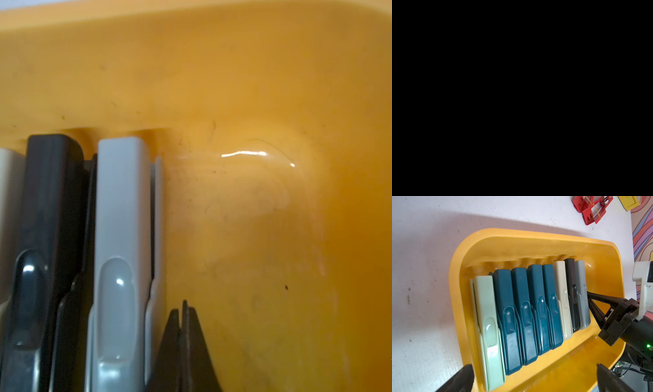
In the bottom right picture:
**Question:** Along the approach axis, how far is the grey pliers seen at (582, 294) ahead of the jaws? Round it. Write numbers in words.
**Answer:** eighteen centimetres

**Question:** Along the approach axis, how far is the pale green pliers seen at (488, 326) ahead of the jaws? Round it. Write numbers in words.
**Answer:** six centimetres

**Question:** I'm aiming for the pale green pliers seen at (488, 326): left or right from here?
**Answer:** left

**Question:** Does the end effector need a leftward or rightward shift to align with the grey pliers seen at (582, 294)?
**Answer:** right

